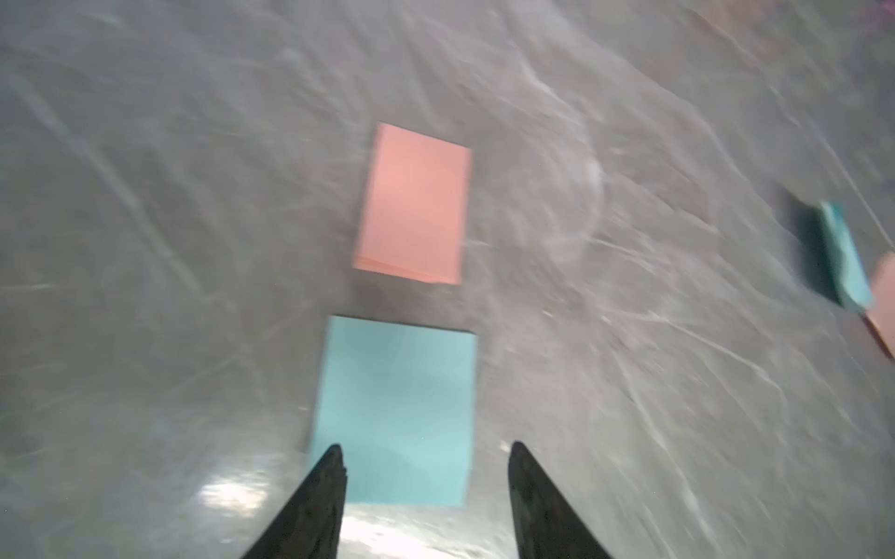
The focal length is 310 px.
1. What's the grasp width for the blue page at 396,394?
78 mm
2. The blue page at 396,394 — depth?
154 mm
